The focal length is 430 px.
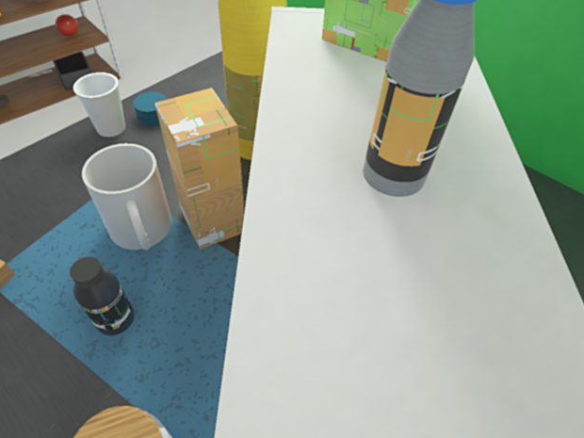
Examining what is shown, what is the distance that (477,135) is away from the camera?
0.363 m

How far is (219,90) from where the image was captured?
82.1cm

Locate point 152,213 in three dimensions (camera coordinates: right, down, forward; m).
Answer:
(-0.179, -0.007, 0.549)

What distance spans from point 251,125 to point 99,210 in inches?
9.82

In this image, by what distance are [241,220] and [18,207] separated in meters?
0.333

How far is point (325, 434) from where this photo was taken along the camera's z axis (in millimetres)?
212

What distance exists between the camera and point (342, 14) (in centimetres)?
42.1

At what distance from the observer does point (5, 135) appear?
1.614 meters

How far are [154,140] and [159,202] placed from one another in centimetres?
21.1

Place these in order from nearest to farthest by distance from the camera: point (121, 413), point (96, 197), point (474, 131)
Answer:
point (121, 413) → point (474, 131) → point (96, 197)

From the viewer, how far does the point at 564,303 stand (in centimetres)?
26.4

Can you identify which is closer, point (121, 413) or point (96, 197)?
point (121, 413)

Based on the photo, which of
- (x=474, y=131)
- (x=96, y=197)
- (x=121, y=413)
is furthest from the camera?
(x=96, y=197)

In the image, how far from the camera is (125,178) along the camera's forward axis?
591 millimetres

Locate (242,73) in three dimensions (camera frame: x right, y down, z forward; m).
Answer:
(-0.067, -0.198, 0.583)

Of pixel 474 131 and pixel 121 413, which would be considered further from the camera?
pixel 474 131

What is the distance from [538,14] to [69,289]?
719 mm

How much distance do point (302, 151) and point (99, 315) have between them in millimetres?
294

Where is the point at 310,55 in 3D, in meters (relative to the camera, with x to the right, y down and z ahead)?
(0.018, -0.164, 0.433)

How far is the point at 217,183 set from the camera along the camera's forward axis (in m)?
0.511

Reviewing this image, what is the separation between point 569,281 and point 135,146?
1.583 feet

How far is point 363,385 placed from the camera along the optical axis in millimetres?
228
